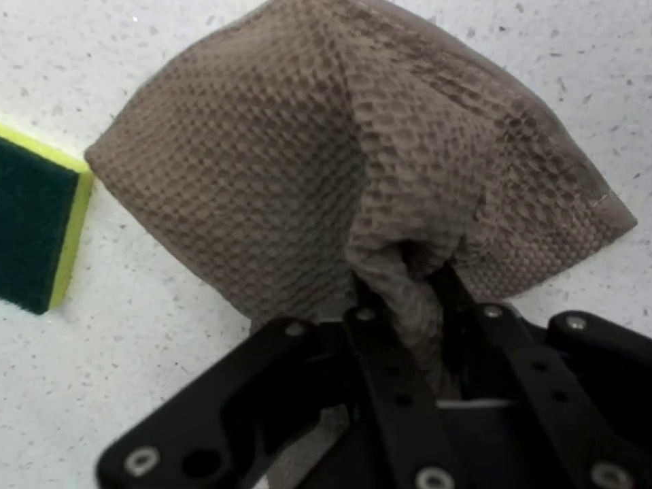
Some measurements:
Need depth of the spot at (313, 176) from the camera. [mm] Leave out the unit. -> 147
Of the spot at (296, 217) and the spot at (604, 321), which sits deeper in the scene? -> spot at (296, 217)
In this picture, how far from the camera is the spot at (602, 136)? [mm] Leave out the unit. -> 168
depth of the spot at (122, 170) relative to the spot at (499, 419), how much more
[mm] Leave out the unit. -> 68
